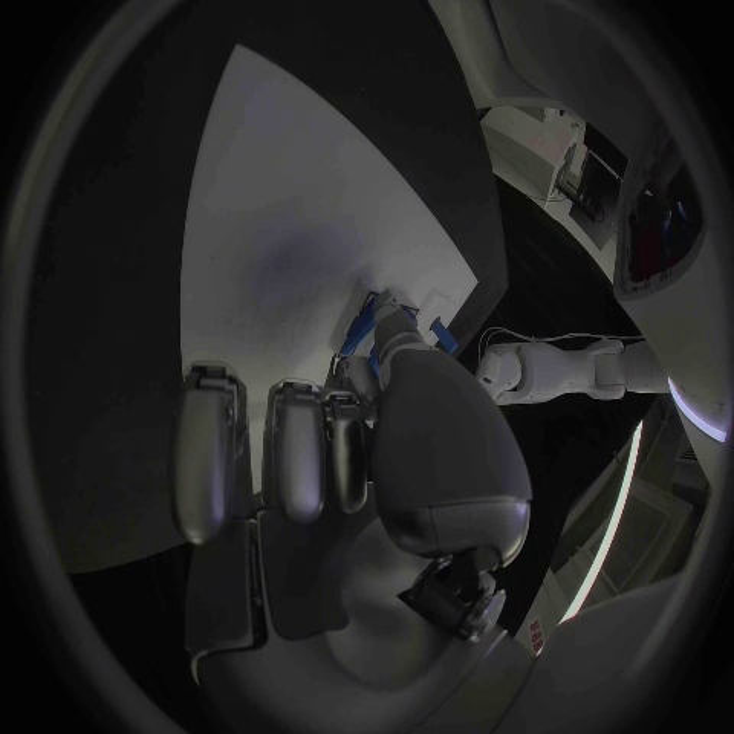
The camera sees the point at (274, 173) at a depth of 7 cm.
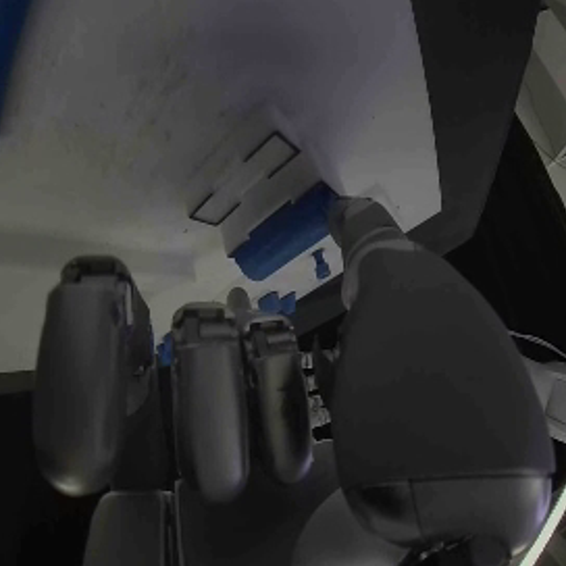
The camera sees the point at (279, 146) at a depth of 11 cm.
